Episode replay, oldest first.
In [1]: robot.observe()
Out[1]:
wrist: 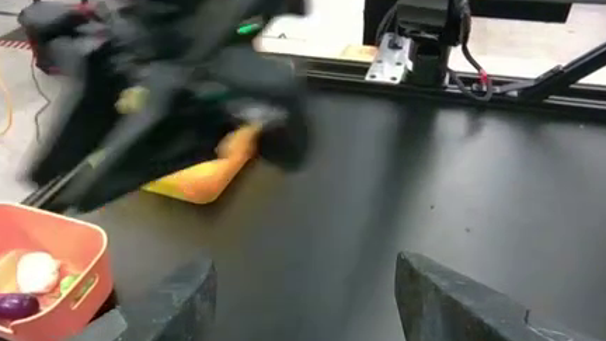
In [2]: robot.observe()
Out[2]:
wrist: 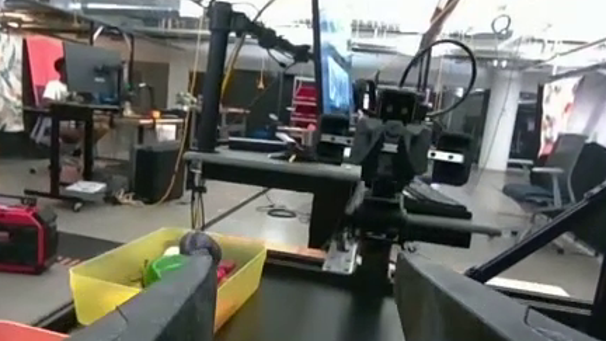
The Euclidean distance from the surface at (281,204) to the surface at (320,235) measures 141 inches.
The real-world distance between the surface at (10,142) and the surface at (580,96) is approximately 247 inches.
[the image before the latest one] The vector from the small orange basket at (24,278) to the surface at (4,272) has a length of 2 inches.
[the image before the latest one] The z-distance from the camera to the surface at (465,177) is 21 inches.
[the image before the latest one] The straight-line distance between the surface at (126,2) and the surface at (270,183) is 13 inches.
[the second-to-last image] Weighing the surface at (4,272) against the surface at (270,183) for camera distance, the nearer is the surface at (4,272).
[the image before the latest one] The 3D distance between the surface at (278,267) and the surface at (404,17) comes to 15 inches.
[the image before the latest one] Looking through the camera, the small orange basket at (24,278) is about 15 inches away.
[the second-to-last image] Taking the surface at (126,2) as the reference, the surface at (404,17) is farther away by 15 inches.
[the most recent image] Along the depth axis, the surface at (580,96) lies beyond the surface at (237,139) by 127 inches.
